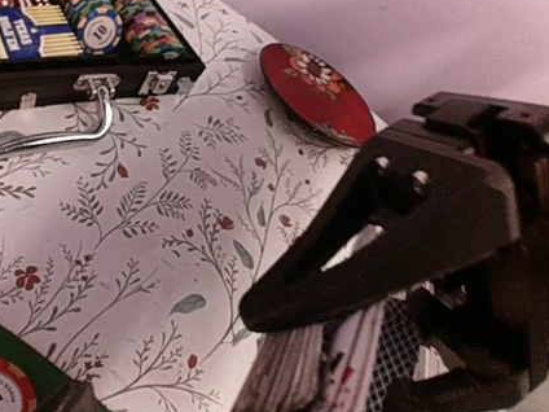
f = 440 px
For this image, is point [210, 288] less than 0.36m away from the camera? yes
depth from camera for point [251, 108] 0.410m
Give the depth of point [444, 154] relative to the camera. 0.116m
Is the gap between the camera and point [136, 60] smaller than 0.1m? no
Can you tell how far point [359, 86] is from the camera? 0.629m
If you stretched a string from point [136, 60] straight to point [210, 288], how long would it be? 0.168m
